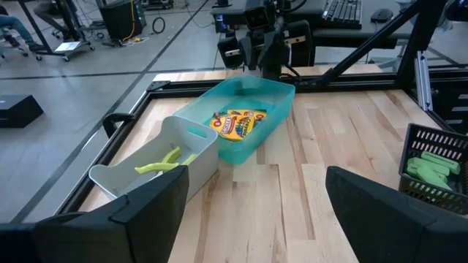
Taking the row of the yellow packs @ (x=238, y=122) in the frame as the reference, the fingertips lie below it.
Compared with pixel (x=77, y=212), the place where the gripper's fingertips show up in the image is higher.
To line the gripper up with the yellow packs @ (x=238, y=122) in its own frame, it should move 0.7 cm to the left and 10.9 cm down.
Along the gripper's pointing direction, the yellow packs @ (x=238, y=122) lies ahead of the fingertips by 43.5 cm.
